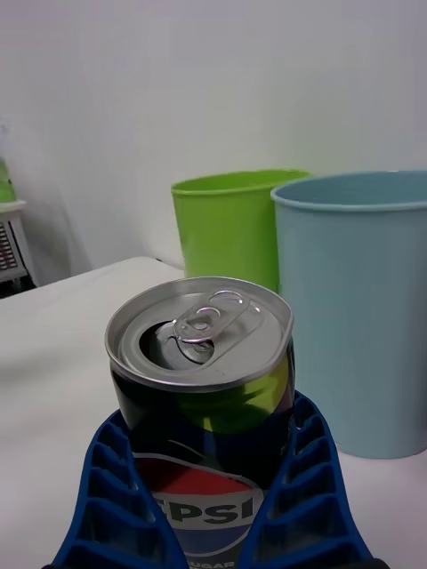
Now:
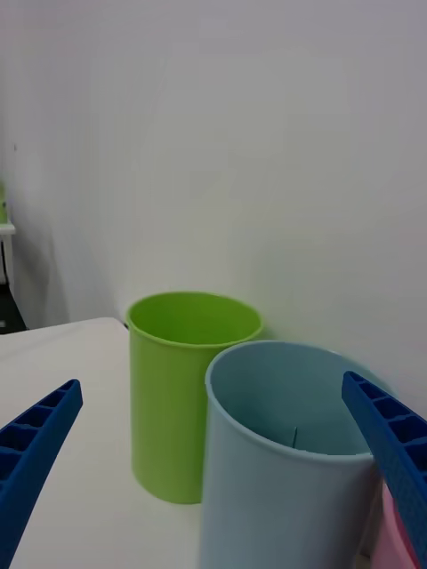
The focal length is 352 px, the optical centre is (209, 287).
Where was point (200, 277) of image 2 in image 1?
[226, 169]
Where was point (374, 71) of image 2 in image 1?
out of view
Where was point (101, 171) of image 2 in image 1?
[100, 109]
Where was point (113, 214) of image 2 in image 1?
[121, 149]
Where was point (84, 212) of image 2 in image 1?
[91, 162]
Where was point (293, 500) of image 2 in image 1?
[389, 264]
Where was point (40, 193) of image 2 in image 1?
[41, 166]
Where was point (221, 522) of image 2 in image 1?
[311, 334]
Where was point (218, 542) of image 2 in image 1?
[311, 359]
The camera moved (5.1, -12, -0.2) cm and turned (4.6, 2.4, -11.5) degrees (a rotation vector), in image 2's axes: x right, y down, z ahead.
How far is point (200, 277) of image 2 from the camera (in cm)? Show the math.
Match in image 1: (226, 169)
Lens distortion: small
With the camera's turn undone = (226, 169) rotated by (-4.6, -2.4, 11.5) degrees = (231, 204)
Shift in y = 204 - 277 = -73 px
Pixels from centre = 204 - 287 = -83 px
Depth = (focal length · move down - pixels from centre · move ahead) / shift = (352 · (-12) - (-83) · (-0.2)) / (-73) = (-4224 - 16.6) / (-73) = -4240.6 / (-73) = 58.1 cm
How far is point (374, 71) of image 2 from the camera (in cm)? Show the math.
Match in image 1: out of view, so can't triangulate
Depth ≈ 31.3 cm
